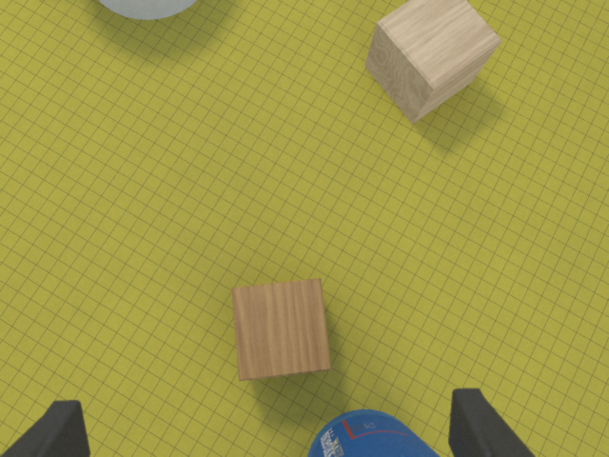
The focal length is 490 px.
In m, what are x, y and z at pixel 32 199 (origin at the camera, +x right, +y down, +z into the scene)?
(-0.150, -0.016, 0.270)

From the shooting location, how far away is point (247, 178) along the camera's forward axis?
0.28 meters

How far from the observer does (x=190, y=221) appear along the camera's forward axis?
0.27 meters

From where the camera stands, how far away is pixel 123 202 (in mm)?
271

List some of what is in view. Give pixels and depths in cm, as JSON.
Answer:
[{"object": "block", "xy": [280, 329], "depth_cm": 21.9}]

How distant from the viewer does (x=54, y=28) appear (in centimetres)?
29.0

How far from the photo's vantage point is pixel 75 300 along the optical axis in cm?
26.0

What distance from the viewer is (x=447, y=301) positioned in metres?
0.26

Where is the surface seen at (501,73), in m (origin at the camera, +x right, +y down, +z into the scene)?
(0.118, -0.092, 0.291)

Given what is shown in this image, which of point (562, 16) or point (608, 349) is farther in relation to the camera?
point (562, 16)

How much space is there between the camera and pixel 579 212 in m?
0.28

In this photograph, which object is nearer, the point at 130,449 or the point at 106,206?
the point at 130,449

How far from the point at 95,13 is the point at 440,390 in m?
0.29

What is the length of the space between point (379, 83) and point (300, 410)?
188 mm

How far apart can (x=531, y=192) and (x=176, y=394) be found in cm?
22.4

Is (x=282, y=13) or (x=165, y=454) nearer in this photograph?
(x=165, y=454)

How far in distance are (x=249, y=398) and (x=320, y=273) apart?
7.4 centimetres

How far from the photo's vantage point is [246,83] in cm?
28.6
